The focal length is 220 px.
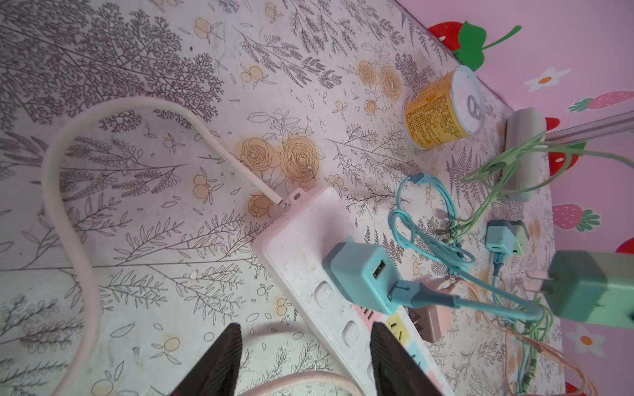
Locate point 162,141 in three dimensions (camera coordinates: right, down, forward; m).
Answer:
(-0.100, -0.043, 0.153)

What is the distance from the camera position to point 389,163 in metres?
0.268

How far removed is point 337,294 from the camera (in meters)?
0.178

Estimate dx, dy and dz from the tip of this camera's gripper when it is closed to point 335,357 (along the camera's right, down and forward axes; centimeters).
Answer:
(2.3, 6.2, 8.5)

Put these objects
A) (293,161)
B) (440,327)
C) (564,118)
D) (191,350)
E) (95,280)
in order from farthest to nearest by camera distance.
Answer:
(564,118) → (440,327) → (293,161) → (191,350) → (95,280)

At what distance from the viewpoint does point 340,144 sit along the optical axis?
0.762 feet

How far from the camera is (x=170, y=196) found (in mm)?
152

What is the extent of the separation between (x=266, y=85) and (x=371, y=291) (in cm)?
17.7

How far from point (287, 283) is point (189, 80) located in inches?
6.19

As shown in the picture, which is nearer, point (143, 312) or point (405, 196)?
point (143, 312)

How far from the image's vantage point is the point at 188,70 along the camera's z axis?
0.164 meters

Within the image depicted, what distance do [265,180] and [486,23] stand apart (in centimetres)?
44.1

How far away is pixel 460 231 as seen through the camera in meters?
0.330

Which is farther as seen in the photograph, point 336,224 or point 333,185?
point 333,185

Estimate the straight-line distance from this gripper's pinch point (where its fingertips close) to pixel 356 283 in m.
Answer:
0.060

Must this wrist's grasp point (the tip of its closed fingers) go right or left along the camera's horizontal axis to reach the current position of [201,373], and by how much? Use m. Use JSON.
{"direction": "left", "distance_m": 0.031}

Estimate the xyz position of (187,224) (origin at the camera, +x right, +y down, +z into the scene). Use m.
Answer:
(-0.085, 0.011, 0.156)

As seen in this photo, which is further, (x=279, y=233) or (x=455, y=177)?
(x=455, y=177)

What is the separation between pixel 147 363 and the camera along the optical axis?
13.9cm

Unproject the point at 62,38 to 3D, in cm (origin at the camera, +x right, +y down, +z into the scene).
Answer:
(-14.5, -9.4, 13.1)

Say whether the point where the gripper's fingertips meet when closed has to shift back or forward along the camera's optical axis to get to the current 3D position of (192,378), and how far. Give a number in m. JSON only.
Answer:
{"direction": "back", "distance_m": 0.029}

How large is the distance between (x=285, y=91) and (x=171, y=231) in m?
0.146

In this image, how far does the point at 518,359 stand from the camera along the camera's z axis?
1.315ft

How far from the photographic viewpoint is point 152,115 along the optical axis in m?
0.151

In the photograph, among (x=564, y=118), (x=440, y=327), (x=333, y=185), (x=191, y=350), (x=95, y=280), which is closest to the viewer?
(x=95, y=280)

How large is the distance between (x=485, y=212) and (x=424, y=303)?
1.183 ft

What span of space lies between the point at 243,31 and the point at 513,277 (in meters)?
0.564
